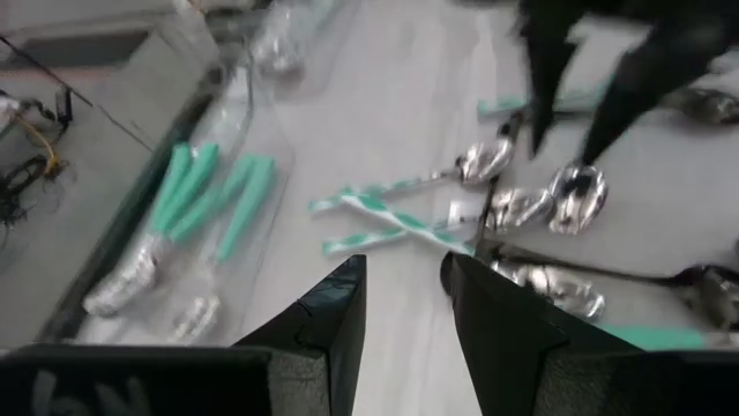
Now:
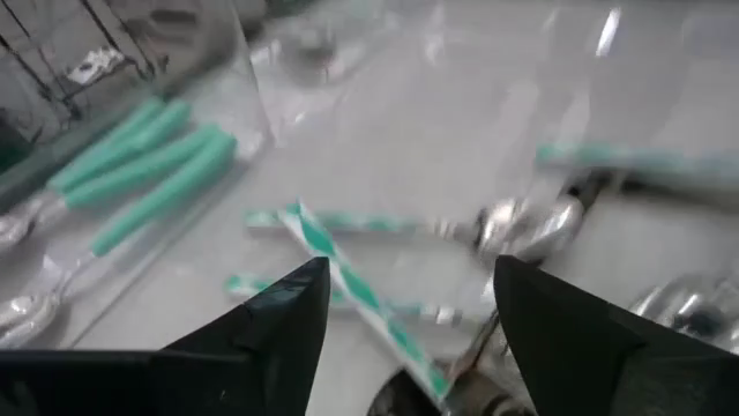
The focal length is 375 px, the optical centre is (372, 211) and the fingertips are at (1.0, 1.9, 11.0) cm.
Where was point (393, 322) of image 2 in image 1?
[435, 231]
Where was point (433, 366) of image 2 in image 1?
[464, 244]
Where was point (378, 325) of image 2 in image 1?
[428, 235]
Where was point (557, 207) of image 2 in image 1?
[499, 143]
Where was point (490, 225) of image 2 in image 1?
[466, 164]
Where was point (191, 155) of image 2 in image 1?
[244, 179]
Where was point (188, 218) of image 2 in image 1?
[269, 220]
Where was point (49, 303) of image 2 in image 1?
[213, 296]
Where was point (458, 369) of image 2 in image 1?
[477, 241]
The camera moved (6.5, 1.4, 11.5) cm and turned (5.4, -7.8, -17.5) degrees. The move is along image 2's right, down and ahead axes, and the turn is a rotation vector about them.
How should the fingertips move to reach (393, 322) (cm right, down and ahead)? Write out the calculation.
Same point in image 1: (435, 231)
Lens distortion: small
Corrected for the turn = (435, 231) rotated by (-5.4, 7.8, 17.5) degrees = (474, 294)
Shift in x = 474 - 393 = 81 px
Pixels from centre = 474 - 372 = 102 px
Depth = (focal length * move right - pixels from centre * move ahead) / shift = (375 * 6.5 - 102 * 11.5) / 81 = (2437.5 - 1173) / 81 = 1264.5 / 81 = 15.6 cm
Right of the camera = (x - centre x) * depth / focal length = (393 - 372) * 15.6 / 375 = 0.9 cm
Down from the camera = (y - centre y) * depth / focal length = (322 - 211) * 15.6 / 375 = 4.6 cm
From the fingertips = (right, down, depth) - fingertips = (0.9, 4.6, 15.6) - (1.0, 1.9, 11.0) = (-0.1, 2.7, 4.6) cm
Between the fingers? no
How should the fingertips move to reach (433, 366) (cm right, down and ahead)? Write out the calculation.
Same point in image 1: (464, 244)
Lens distortion: small
Corrected for the turn = (464, 244) rotated by (-5.4, 7.8, 17.5) degrees = (501, 318)
Shift in x = 501 - 433 = 68 px
Pixels from centre = 501 - 372 = 129 px
Depth = (focal length * move right - pixels from centre * move ahead) / shift = (375 * 6.5 - 129 * 11.5) / 68 = (2437.5 - 1483.5) / 68 = 954 / 68 = 14.0 cm
Right of the camera = (x - centre x) * depth / focal length = (433 - 372) * 14.0 / 375 = 2.3 cm
Down from the camera = (y - centre y) * depth / focal length = (366 - 211) * 14.0 / 375 = 5.8 cm
From the fingertips = (right, down, depth) - fingertips = (2.3, 5.8, 14.0) - (1.0, 1.9, 11.0) = (1.3, 3.9, 3.0) cm
Between the fingers? no
